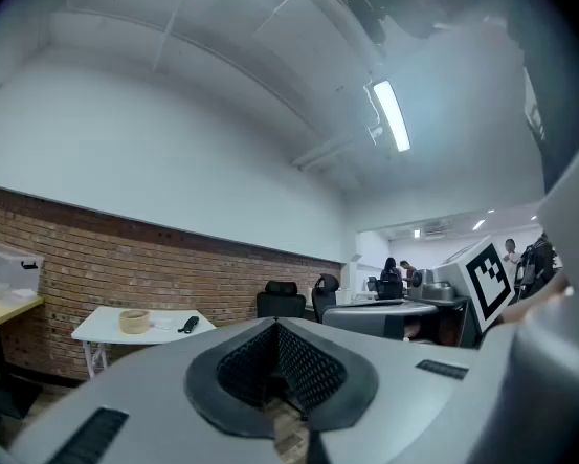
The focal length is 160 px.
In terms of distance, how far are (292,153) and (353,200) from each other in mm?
1846

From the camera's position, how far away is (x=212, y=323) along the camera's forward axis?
1.226 m

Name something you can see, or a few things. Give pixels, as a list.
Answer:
- container (134, 321)

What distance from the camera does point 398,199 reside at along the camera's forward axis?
284.1 cm

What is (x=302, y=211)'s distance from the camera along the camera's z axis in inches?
90.53

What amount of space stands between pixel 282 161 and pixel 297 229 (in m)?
0.994

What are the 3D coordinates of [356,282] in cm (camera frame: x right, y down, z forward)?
(151.1, 111.0, 330.5)

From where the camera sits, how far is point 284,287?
5.409 ft

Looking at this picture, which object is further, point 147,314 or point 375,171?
point 375,171

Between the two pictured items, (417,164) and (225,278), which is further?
(417,164)

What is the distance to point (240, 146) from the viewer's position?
164.1 centimetres

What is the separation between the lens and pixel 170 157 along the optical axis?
41.81 inches

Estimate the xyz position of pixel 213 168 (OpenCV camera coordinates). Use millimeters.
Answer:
(-722, -623, 1361)

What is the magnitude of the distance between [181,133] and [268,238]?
137.9 centimetres

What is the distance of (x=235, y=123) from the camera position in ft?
5.333

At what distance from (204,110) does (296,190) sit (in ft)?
5.082

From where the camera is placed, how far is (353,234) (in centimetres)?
325.1

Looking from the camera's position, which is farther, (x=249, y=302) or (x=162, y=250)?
(x=249, y=302)
